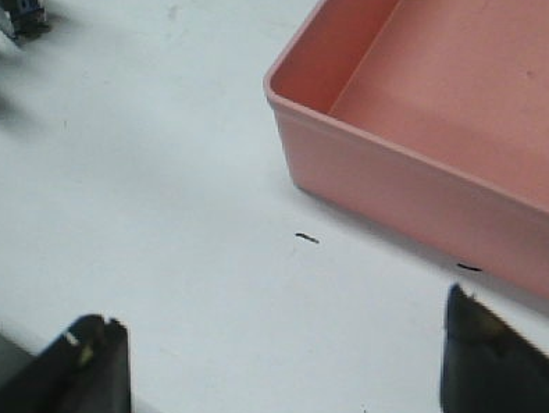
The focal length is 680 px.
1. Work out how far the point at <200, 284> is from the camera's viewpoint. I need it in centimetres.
Somewhere near 41.4 centimetres.
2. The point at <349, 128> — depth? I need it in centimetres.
I'd estimate 34.2 centimetres.
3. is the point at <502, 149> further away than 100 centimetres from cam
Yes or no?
no
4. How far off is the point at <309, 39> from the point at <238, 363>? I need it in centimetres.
Estimated: 18.7 centimetres.
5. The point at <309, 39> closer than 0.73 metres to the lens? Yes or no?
yes
